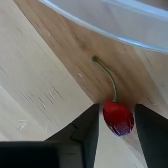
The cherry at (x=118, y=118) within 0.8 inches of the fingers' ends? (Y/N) Y
